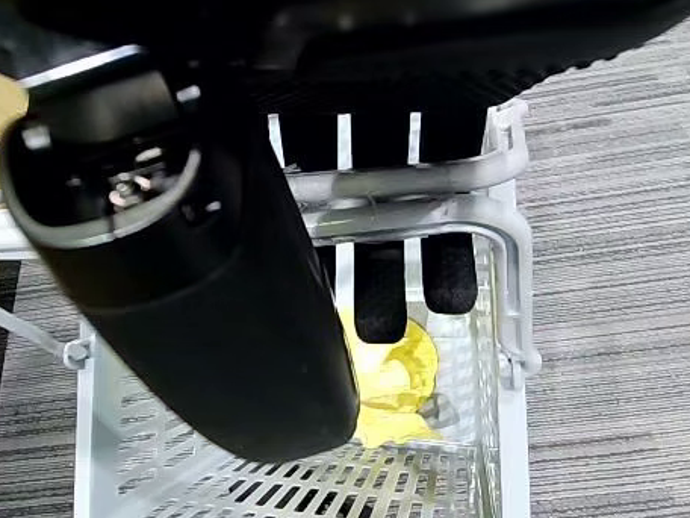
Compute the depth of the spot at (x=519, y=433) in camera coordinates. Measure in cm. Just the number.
21.7
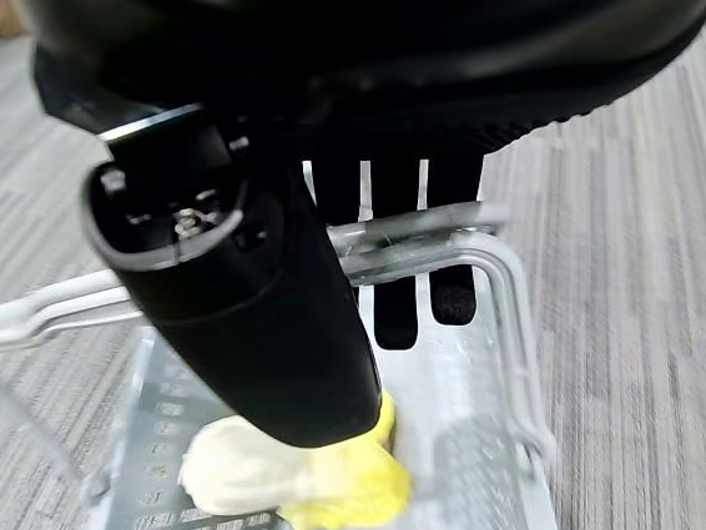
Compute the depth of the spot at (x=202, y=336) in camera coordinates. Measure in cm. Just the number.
6.2
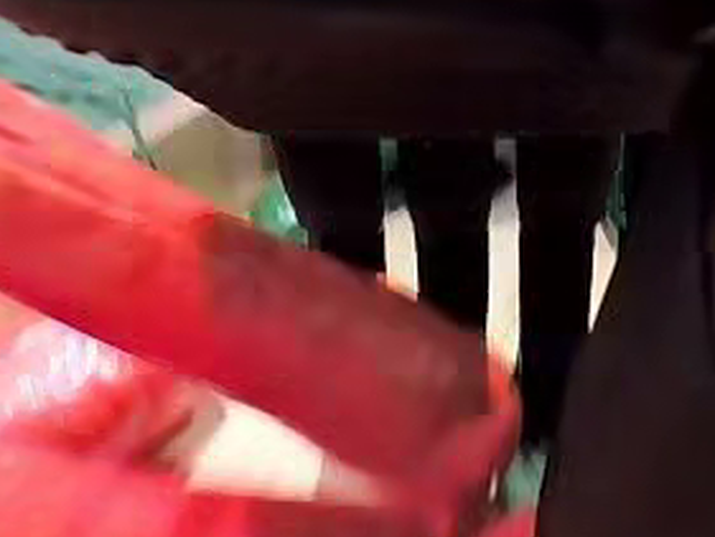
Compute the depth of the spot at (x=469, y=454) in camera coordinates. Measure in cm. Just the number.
11.2
